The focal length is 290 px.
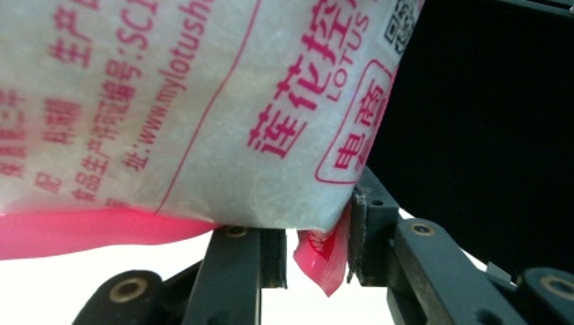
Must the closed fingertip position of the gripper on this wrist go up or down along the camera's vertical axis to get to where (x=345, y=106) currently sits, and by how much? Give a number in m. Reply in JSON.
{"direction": "up", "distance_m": 0.020}

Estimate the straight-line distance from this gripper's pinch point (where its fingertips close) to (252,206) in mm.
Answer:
49

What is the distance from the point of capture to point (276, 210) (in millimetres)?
70

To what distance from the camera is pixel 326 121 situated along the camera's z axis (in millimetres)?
63

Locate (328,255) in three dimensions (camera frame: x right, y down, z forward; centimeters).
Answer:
(1.3, 2.8, 9.0)

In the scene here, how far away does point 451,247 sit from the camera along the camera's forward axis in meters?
0.066

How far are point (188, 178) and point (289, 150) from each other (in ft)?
0.071

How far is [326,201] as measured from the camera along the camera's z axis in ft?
0.240

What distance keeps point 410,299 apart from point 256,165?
5.0 cm

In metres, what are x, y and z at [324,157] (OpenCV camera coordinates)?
(0.008, -0.001, 0.067)

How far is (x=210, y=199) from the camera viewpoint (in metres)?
0.065

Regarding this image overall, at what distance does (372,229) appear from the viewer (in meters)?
0.077

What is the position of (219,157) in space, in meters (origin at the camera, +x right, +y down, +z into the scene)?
(-0.014, -0.001, 0.061)

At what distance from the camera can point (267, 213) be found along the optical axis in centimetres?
7.0

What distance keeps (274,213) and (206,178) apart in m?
0.018

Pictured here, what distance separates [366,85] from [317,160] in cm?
2.0

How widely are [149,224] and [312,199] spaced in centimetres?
3.9

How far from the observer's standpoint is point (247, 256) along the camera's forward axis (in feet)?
0.207

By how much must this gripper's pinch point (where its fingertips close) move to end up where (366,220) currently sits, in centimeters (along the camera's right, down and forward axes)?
(1.1, 0.7, -3.7)

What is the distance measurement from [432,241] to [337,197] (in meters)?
0.024

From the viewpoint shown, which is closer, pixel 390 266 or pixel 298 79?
pixel 298 79

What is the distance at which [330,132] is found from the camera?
0.213 feet

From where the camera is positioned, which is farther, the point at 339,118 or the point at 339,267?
the point at 339,267

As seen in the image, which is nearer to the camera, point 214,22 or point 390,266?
point 214,22

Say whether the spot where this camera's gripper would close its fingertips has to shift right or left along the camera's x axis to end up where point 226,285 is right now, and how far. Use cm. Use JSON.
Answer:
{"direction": "left", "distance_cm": 2.1}
